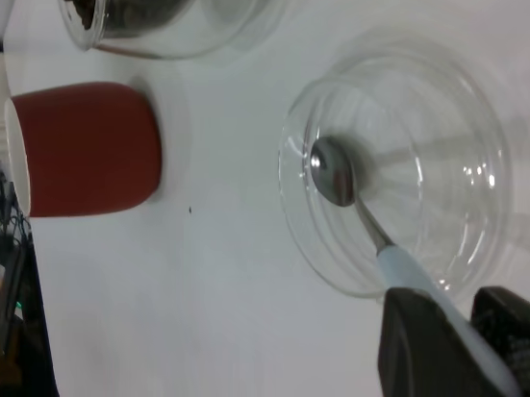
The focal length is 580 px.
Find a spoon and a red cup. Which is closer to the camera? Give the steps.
Spoon: pixel (332, 170), depth ≈ 21.1 cm
Red cup: pixel (86, 157), depth ≈ 36.8 cm
Depths: 21.1 < 36.8
Closer: spoon
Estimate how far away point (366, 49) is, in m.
0.208
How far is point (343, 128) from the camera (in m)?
0.222
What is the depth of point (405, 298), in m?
0.117
